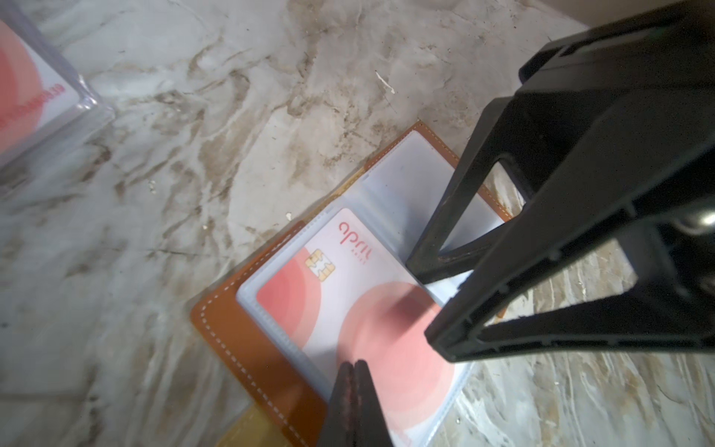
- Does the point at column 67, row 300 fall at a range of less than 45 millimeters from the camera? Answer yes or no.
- no
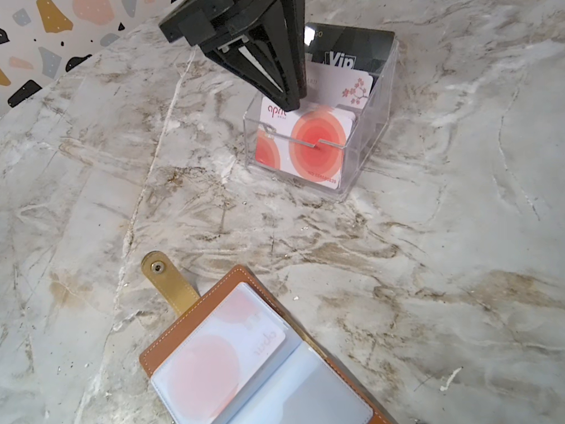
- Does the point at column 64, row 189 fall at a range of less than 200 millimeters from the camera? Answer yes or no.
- no
